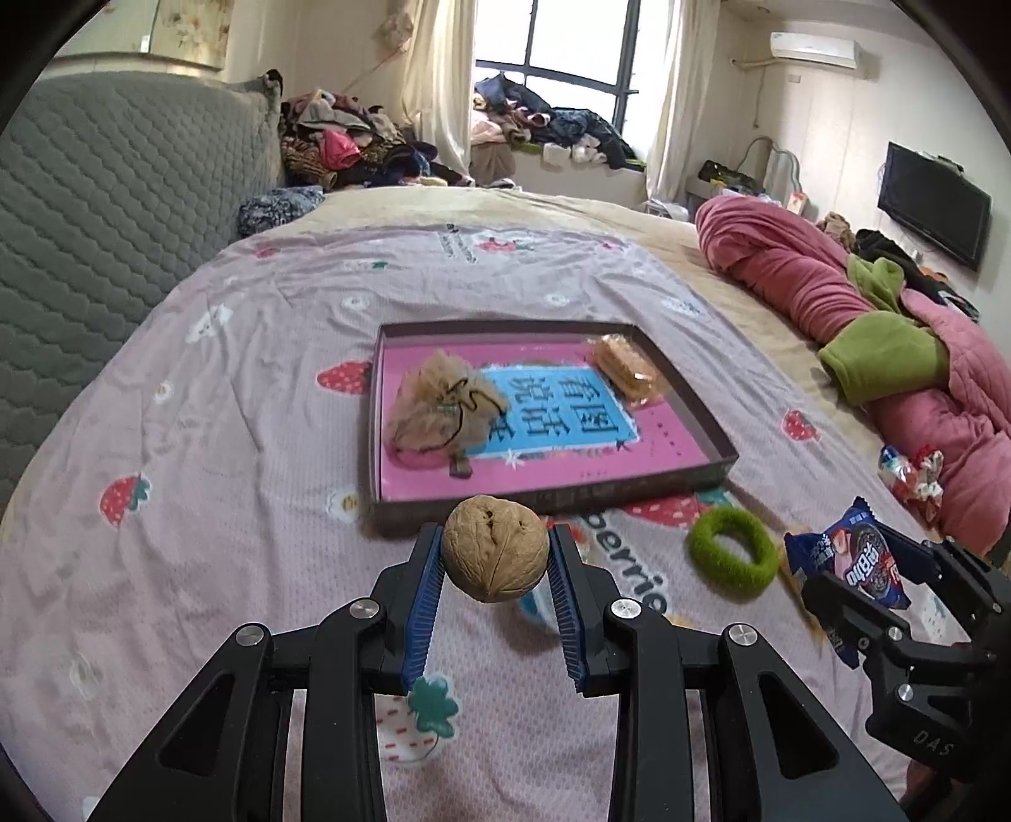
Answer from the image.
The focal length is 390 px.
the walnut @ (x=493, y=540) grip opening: 3.0 centimeters.
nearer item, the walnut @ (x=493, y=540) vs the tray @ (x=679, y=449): The walnut.
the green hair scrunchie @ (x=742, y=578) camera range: 21.3 centimeters.
